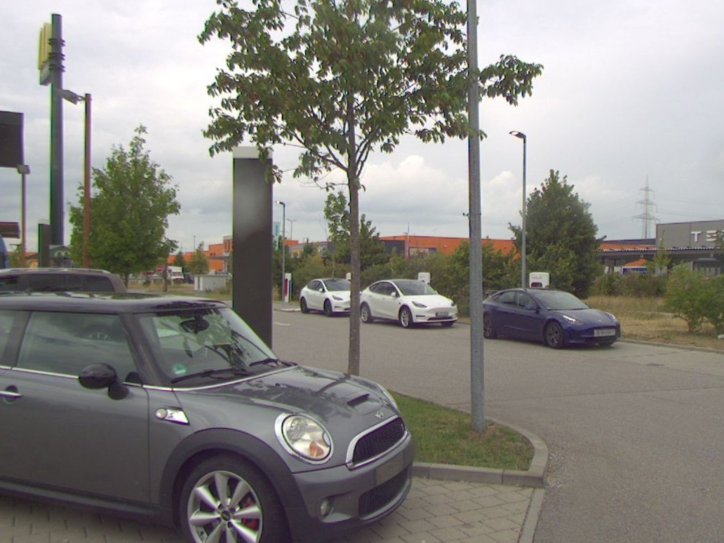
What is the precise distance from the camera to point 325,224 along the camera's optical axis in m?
37.0

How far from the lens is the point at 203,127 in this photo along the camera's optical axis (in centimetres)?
739

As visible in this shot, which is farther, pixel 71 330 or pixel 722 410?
pixel 722 410

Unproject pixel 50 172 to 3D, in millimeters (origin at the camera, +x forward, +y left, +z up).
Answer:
(51570, 22724, 6989)

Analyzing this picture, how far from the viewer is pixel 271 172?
29.3ft

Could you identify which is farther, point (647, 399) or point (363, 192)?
point (647, 399)

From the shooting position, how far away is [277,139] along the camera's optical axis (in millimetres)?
6849

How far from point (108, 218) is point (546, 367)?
37.9 feet

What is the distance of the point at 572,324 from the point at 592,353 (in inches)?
52.1

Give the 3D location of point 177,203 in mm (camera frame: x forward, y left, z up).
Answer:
(19191, 5023, 1781)

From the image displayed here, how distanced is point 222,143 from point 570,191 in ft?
77.3

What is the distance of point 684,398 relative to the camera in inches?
358

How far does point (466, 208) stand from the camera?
6600 mm

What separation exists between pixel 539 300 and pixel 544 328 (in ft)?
2.44

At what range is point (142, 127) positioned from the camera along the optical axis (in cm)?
1850

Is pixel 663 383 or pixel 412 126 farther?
pixel 663 383

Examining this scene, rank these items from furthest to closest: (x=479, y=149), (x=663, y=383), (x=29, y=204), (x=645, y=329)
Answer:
(x=29, y=204)
(x=645, y=329)
(x=663, y=383)
(x=479, y=149)

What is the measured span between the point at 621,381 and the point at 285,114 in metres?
7.51

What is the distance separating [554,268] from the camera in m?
25.0

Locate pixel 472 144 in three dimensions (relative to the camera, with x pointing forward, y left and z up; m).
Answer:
(6.55, -1.04, 1.15)

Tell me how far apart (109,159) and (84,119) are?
121 cm

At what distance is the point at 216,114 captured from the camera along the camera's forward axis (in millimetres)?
7121

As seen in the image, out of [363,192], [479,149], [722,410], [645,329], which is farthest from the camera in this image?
[645,329]
